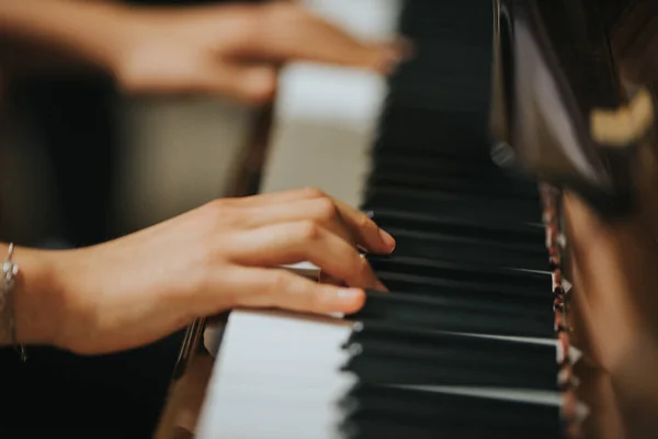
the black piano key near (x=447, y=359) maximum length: 0.093 m.
